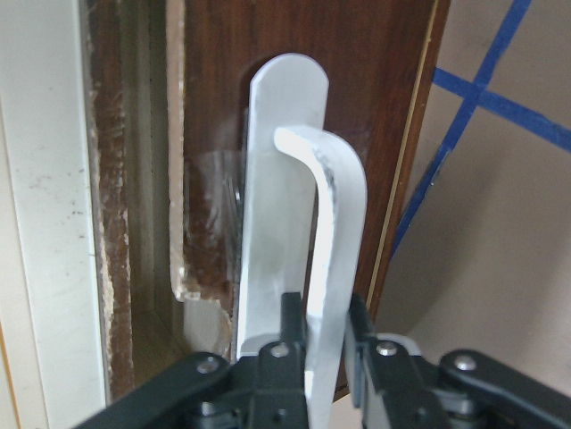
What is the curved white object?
It is a handle mounted on a flat plate.
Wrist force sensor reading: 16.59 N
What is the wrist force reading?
16.59 N
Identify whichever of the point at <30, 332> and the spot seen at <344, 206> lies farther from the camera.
the point at <30, 332>
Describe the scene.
A dark gripper is closed around or near a white handle fixed to a worn brown wooden panel. A pale frame is on the left, and a brownish surface with crossing strips of blue tape is on the right.
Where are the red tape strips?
The tape strips are blue, not red, and they are on the brownish surface at the right.
